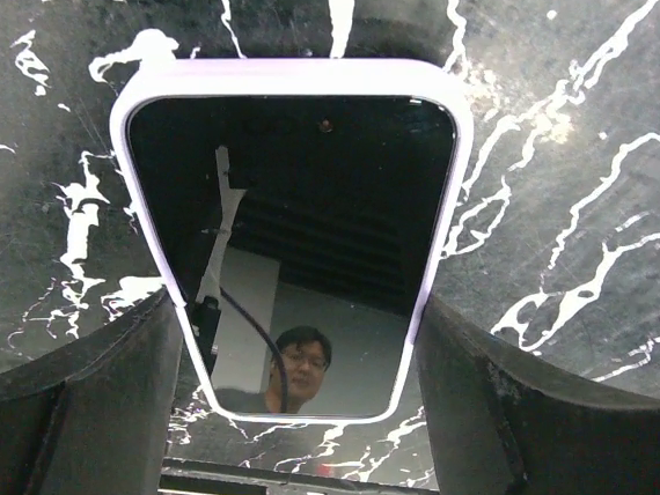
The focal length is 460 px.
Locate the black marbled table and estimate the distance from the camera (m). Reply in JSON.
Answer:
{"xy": [571, 138], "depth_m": 0.112}

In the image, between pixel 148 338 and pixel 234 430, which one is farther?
pixel 234 430

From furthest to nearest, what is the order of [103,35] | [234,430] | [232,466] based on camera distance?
[232,466] > [234,430] > [103,35]

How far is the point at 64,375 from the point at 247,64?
0.067 metres

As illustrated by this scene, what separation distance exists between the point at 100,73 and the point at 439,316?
0.328 feet

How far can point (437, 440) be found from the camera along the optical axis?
120 mm

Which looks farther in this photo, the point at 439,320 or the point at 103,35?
the point at 439,320

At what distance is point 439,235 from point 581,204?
1.74 inches

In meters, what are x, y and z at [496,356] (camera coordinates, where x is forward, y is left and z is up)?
(0.092, -0.033, -0.022)

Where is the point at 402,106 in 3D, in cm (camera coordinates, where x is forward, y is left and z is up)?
(9.2, -1.4, 2.8)

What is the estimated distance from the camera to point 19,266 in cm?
13.6

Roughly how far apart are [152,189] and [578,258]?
4.97 inches

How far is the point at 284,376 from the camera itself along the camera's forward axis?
0.162m

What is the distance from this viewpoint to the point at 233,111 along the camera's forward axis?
0.092m

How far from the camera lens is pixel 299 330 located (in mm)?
143

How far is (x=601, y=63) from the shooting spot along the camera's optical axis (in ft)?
0.325

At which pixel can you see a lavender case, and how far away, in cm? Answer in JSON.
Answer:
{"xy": [292, 231], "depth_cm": 11.6}

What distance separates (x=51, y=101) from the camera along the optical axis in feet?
0.323

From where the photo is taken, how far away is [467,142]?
9.8cm
